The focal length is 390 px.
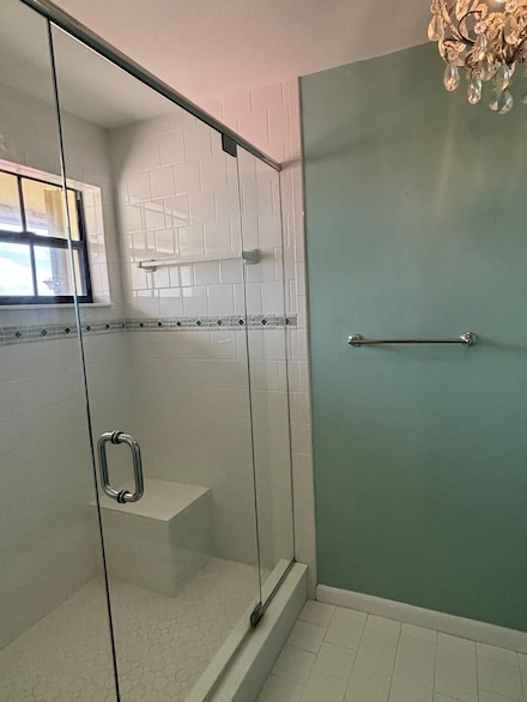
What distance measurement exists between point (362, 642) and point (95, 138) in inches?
98.8

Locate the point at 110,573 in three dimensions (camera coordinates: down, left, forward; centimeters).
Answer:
(99, 68, 175)

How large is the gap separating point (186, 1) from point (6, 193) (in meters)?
0.98

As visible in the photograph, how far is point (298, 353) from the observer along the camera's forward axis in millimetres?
1743

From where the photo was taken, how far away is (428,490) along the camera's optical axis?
1.58 meters

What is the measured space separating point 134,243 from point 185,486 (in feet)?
4.04

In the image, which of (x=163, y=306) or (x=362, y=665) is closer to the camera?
(x=362, y=665)

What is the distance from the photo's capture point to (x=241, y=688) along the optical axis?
1.28 m

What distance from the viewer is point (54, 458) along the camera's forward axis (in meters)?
1.67

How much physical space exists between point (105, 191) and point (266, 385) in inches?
47.1

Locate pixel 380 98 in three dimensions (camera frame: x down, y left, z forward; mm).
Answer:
(-967, -451, 1499)

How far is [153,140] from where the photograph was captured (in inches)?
74.1

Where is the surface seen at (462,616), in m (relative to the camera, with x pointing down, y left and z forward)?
(1.08, -0.82, 1.57)

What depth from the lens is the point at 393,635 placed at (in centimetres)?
160

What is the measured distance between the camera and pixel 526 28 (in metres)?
0.81

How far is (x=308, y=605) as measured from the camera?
70.4 inches

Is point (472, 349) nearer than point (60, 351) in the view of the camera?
Yes

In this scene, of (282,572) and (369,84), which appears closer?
(369,84)

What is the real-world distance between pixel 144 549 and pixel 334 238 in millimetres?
1604

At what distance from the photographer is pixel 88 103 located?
1718 mm

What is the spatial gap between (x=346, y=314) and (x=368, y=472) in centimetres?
69
